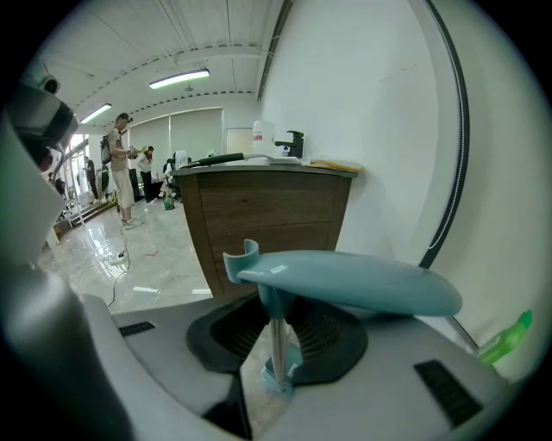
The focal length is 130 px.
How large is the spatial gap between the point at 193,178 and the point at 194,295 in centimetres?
88.1

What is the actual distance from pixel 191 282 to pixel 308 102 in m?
1.442

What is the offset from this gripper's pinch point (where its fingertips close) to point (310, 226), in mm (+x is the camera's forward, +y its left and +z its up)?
(300, -113, 39)

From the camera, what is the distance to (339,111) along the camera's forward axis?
0.355 meters

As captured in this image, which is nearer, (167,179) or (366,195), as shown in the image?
(366,195)

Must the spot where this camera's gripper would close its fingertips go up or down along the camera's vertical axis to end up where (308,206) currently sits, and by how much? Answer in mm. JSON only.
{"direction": "up", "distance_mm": 98}

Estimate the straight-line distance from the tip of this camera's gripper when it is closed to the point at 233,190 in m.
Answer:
0.257

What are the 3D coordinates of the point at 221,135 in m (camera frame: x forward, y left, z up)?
(3.202, 1.649, 2.522)

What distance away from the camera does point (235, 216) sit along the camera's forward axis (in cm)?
33.5

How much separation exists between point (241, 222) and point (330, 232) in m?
0.301

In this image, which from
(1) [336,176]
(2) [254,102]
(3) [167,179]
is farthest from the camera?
(2) [254,102]

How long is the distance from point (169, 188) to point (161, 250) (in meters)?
2.445

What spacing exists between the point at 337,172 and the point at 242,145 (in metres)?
3.672

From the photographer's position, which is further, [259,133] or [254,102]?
[254,102]

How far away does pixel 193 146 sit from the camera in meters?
3.162

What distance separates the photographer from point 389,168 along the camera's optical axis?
23.2 centimetres

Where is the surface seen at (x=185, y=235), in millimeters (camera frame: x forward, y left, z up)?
(1466, 1200, -179)

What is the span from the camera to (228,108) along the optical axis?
2.856 metres

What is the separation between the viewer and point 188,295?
29.16 inches

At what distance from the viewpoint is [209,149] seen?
328.7cm

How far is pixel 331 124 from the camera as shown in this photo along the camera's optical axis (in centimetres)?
41.3

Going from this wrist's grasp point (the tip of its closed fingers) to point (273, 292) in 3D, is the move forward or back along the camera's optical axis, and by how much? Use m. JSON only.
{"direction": "back", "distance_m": 0.023}

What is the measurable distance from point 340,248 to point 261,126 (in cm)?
168.6

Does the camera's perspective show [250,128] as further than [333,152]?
Yes

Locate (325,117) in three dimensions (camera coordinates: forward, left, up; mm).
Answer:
(441, -202, 440)

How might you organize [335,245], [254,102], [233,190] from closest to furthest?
[233,190] < [335,245] < [254,102]

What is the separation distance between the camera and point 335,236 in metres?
0.448
